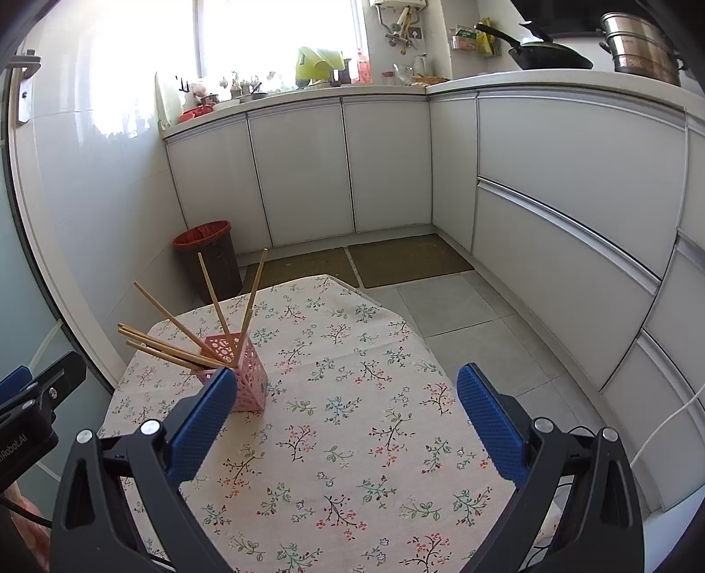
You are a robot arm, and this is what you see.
What distance separates the spot at pixel column 272, row 280 from the camera? A rough figure will do.
=> 1.17m
Compute the depth of the spot at pixel column 452, row 305 in camera coordinates. A rough figure will do.
=> 0.92m
Distance between the spot at pixel column 442, row 360 and the spot at pixel column 187, row 82 please
A rough figure will do.
=> 1.85m
What's the depth of the spot at pixel column 442, row 360 in this frame? A rough figure will do.
=> 0.73m
Report the depth value at the spot at pixel column 187, row 82. A rough figure will do.
=> 1.02m
From the viewpoint of this shot, is the spot at pixel column 260, row 68 under 0.5m away? Reply YES or NO.
=> NO
When you look at this photo, can you tell me which of the two, the spot at pixel column 373, row 153 or the spot at pixel column 248, row 422, is positioned farther away from the camera that took it?
=> the spot at pixel column 373, row 153
how far the spot at pixel column 452, row 305 from the spot at pixel column 248, row 422
A rough figure will do.
=> 0.78m
